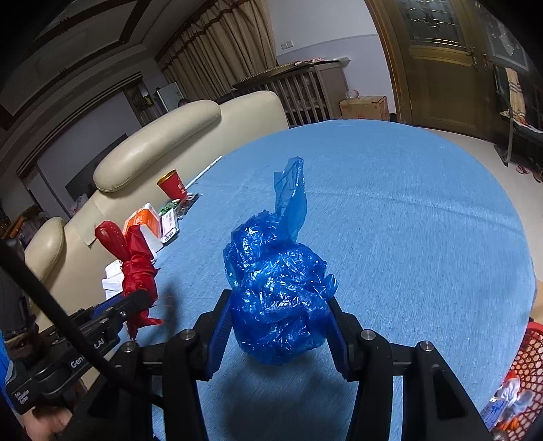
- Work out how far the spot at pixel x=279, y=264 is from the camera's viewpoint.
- I'd estimate 10.9 centimetres.
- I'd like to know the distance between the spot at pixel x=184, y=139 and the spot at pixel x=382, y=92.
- Close to 230.9 centimetres.
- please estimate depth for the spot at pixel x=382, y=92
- Depth: 170.6 centimetres.
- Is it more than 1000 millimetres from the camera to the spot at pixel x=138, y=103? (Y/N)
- Y
